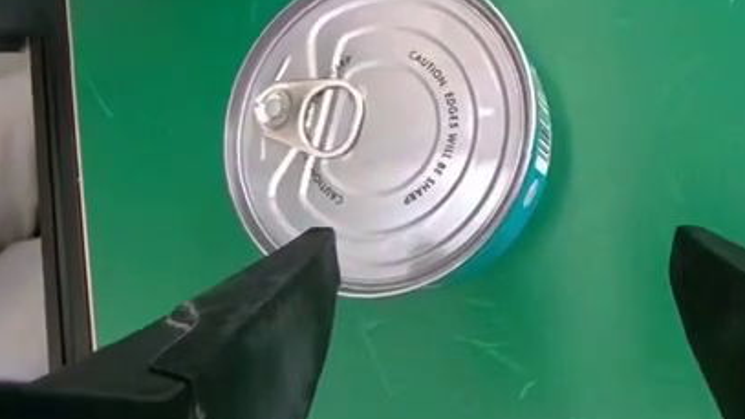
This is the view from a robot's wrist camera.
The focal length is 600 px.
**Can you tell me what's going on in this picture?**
A silver-topped can with a pull ring sits on a scratched green surface, seen from above. Two black gripper fingers reach in from the lower left and the right. A dark edge runs down the left side, with something pale beyond it.

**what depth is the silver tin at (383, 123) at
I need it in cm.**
Close to 15.8 centimetres.

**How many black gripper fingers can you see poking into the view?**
Two fingers

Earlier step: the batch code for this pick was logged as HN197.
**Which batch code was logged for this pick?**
The batch code logged was HN197.

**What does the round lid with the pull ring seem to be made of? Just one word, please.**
Metal.

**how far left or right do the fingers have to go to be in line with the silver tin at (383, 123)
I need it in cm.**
Probably 3.2 centimetres to the left.

